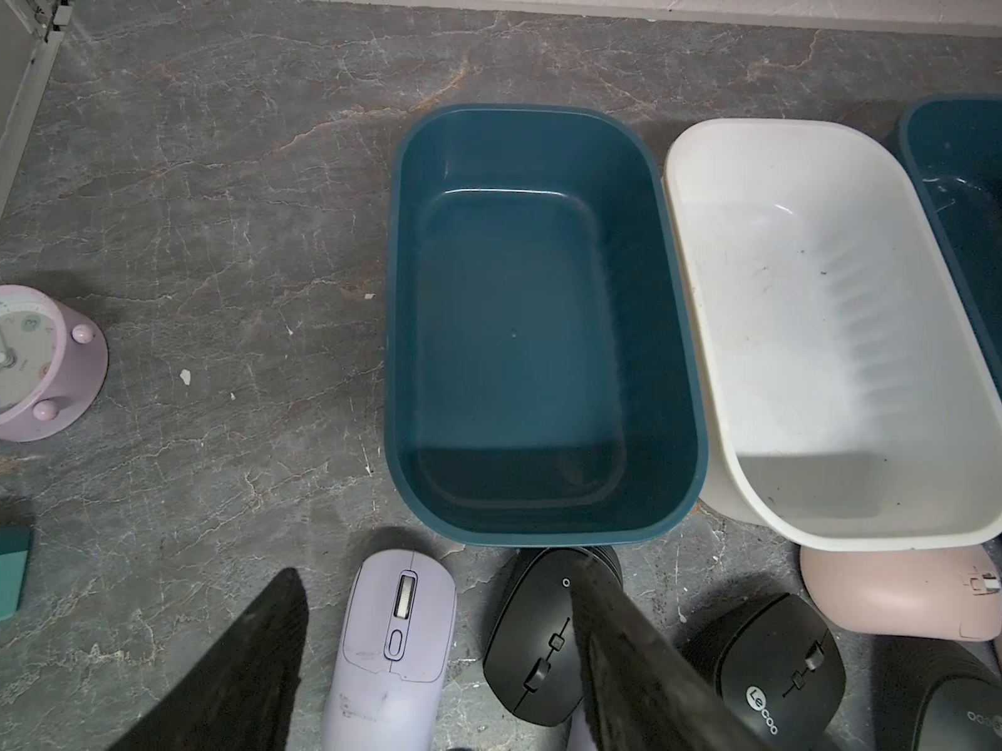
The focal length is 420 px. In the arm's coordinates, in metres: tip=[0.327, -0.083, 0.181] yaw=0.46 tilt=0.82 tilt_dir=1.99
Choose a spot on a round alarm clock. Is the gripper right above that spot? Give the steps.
Round alarm clock: at (9, 361)
Spot straight below the gripper: (429, 553)
Gap right in the picture: about -0.250 m
Gap up in the picture: about 0.101 m
Picture right, in the arm's axes = (cos(yaw), sin(yaw)) = (cos(0.46), sin(0.46)) = (0.896, 0.444)
Picture up, in the arm's axes = (-sin(yaw), cos(yaw)) = (-0.444, 0.896)
Move = gap right * picture right + gap up * picture up = -0.250 * (0.896, 0.444) + 0.101 * (-0.444, 0.896) = (-0.269, -0.021) m
Target = tip + move = (0.327, -0.083) + (-0.269, -0.021) = (0.058, -0.104) m
Length of the move = sqrt((-0.269)^2 + (-0.021)^2) = 0.270 m
Lined up (within 0.02 m)? 0.270 >= 0.02, so no
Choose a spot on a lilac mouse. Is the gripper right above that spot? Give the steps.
Lilac mouse: at (397, 632)
Spot straight below the gripper: (429, 553)
Gap right in the picture: about -0.016 m
Gap up in the picture: about -0.034 m
Picture right, in the arm's axes = (cos(yaw), sin(yaw)) = (cos(0.46), sin(0.46)) = (0.896, 0.444)
Picture up, in the arm's axes = (-sin(yaw), cos(yaw)) = (-0.444, 0.896)
Move = gap right * picture right + gap up * picture up = -0.016 * (0.896, 0.444) + (-0.034) * (-0.444, 0.896) = (0.001, -0.038) m
Target = tip + move = (0.327, -0.083) + (0.001, -0.038) = (0.328, -0.121) m
Length of the move = sqrt(0.001^2 + (-0.038)^2) = 0.038 m
Lined up (within 0.02 m)? 0.038 >= 0.02, so no
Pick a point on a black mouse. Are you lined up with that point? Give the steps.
Black mouse: at (531, 661)
Spot straight below the gripper: (429, 553)
Gap right in the picture: about 0.053 m
Gap up in the picture: about -0.048 m
Picture right, in the arm's axes = (cos(yaw), sin(yaw)) = (cos(0.46), sin(0.46)) = (0.896, 0.444)
Picture up, in the arm's axes = (-sin(yaw), cos(yaw)) = (-0.444, 0.896)
Move = gap right * picture right + gap up * picture up = 0.053 * (0.896, 0.444) + (-0.048) * (-0.444, 0.896) = (0.069, -0.019) m
Target = tip + move = (0.327, -0.083) + (0.069, -0.019) = (0.396, -0.102) m
Length of the move = sqrt(0.069^2 + (-0.019)^2) = 0.072 m
Lined up (within 0.02 m)? 0.072 >= 0.02, so no
